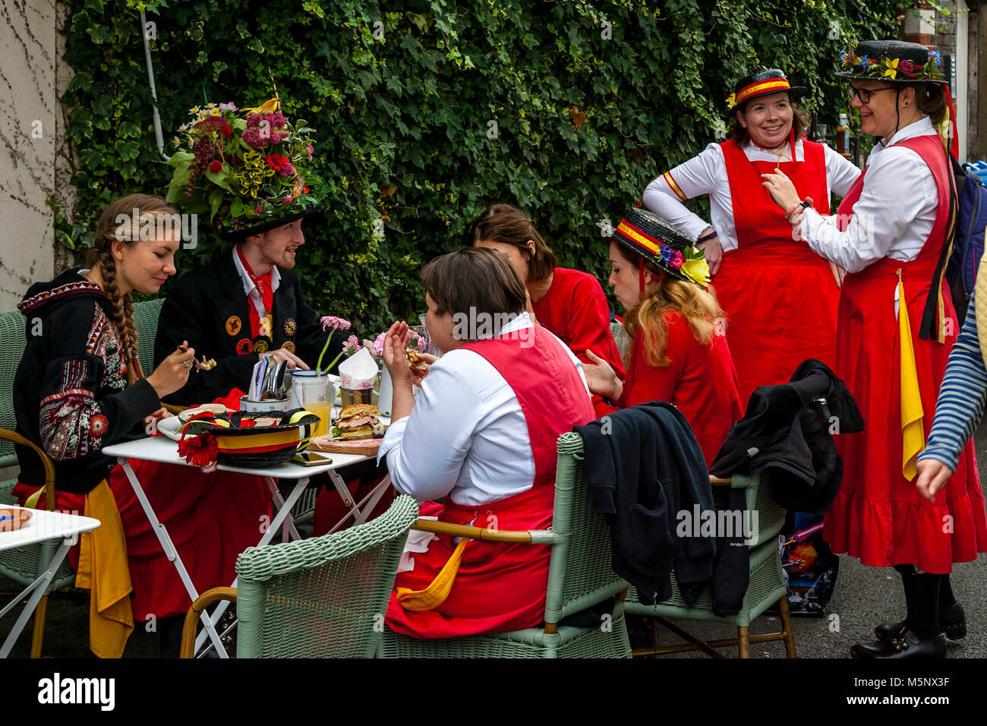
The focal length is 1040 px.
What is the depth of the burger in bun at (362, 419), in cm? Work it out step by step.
Endpoints: (335, 425), (384, 425)
Real size ≈ 15.4 cm
Size in pixels = 384 - 335 = 49 px
Distance = focal length · real size / size in pixels = 1040 · 15.4 / 49 = 326.9 cm
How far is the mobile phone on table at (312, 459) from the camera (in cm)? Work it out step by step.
Endpoints: (292, 457), (332, 461)
Real size ≈ 11.3 cm
Size in pixels = √((332 - 292)² + (461 - 457)²) = 40 px
Distance = focal length · real size / size in pixels = 1040 · 11.3 / 40 = 293.8 cm
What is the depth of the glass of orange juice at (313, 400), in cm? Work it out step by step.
Endpoints: (314, 370), (312, 436)
Real size ≈ 21.4 cm
Size in pixels = √((314 - 312)² + (436 - 370)²) = 66 px
Distance = focal length · real size / size in pixels = 1040 · 21.4 / 66 = 337.2 cm
